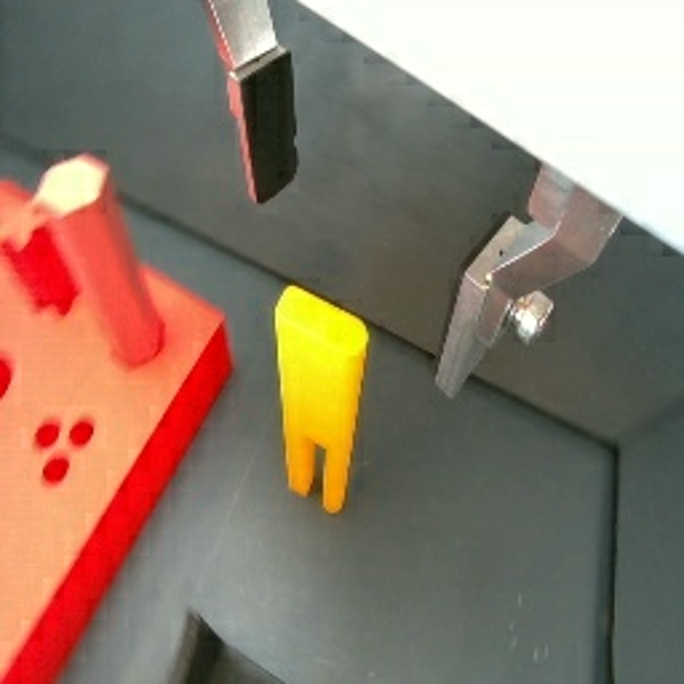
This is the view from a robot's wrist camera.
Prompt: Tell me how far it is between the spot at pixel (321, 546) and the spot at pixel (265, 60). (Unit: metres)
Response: Around 0.223 metres.

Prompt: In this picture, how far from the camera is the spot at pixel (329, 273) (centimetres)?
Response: Around 35.8 centimetres.

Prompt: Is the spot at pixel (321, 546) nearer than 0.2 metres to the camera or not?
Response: No.

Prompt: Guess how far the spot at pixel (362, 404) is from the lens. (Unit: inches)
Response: Around 12.9 inches.

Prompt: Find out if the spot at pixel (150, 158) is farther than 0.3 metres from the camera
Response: Yes.

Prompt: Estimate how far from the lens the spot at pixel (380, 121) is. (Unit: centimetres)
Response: Around 32.9 centimetres.

